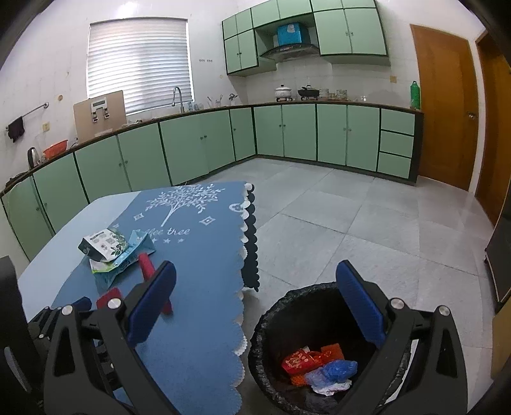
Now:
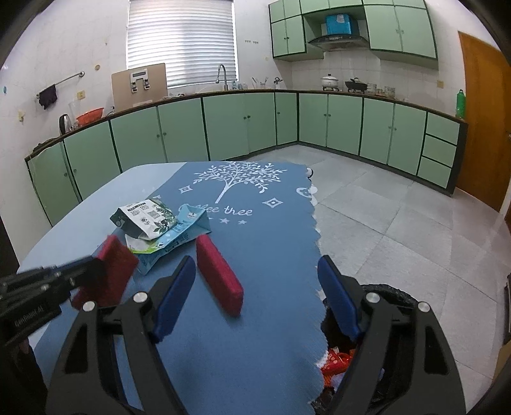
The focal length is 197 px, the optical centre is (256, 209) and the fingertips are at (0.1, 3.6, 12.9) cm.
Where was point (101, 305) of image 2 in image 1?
[79, 309]
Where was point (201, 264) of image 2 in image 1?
[144, 276]
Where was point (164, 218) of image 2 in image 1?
[118, 243]
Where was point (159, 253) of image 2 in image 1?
[116, 272]
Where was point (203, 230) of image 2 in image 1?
[149, 250]
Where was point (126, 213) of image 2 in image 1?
[89, 242]
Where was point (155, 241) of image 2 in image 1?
[112, 262]
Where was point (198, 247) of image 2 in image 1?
[141, 265]
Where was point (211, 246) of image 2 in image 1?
[148, 263]
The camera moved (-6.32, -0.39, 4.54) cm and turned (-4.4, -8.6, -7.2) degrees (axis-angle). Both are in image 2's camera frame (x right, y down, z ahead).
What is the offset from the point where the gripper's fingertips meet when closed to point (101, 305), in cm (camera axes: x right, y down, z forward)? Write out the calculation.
Same point in image 1: (79, 309)
Lens distortion: too large to triangulate
Depth by eye ≈ 11.7 cm
Right of the camera ≈ -13.8 cm
Down from the camera ≈ 8.5 cm
Offset = (right, down, depth) − fingertips = (-13.8, 8.5, 11.7) − (0.1, 3.6, 12.9) = (-13.9, 4.9, -1.2) cm
Would closing now pinch that exact spot? no
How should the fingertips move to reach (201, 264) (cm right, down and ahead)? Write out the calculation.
Same point in image 1: (144, 276)
Lens distortion: too large to triangulate
Depth by eye ≈ 19.3 cm
Right of the camera ≈ -5.7 cm
Down from the camera ≈ 5.7 cm
Offset = (right, down, depth) − fingertips = (-5.7, 5.7, 19.3) − (0.1, 3.6, 12.9) = (-5.8, 2.1, 6.4) cm
Would closing now pinch that exact spot? no
